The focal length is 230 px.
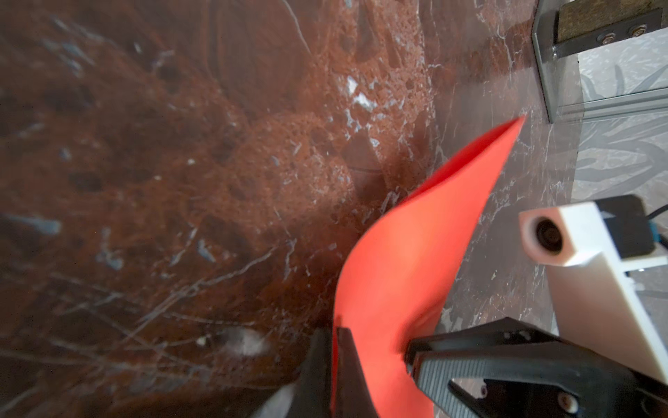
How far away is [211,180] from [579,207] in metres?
0.176

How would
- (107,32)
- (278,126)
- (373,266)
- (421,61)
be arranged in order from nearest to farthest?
(107,32), (278,126), (373,266), (421,61)

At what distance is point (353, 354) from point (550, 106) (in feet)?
1.307

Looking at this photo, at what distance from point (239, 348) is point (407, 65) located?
5.49 inches

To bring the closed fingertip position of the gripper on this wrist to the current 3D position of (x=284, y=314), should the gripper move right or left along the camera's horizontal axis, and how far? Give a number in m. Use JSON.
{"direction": "left", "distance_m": 0.018}

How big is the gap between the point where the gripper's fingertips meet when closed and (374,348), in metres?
0.033

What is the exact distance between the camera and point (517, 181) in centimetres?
25.4

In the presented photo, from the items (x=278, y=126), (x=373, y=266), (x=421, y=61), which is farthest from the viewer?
(x=421, y=61)

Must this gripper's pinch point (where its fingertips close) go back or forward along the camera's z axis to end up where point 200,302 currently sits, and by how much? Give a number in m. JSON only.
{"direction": "back", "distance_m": 0.026}

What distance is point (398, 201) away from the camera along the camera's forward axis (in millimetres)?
125

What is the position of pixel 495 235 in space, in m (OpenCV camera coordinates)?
(0.157, 0.025, 0.226)

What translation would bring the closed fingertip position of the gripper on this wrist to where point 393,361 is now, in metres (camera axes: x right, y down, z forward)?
(0.033, 0.027, 0.031)

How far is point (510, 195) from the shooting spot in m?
0.242

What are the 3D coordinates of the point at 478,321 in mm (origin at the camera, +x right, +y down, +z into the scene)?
(133, 97, 213)

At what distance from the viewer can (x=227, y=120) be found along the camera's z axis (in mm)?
70

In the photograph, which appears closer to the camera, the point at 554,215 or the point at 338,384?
the point at 338,384

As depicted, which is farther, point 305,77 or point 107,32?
point 305,77

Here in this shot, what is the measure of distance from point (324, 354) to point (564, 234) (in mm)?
141

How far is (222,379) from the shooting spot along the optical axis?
0.075 metres

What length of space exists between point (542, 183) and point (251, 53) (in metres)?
0.412

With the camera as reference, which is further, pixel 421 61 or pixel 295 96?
pixel 421 61

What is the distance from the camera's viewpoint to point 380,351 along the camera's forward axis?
0.389 feet

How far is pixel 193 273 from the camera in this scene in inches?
2.66

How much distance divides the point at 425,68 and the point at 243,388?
0.535ft

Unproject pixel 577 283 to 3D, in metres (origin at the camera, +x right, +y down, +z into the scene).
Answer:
(0.139, 0.040, 0.132)

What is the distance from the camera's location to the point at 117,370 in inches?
2.30

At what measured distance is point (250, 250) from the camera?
0.077 metres
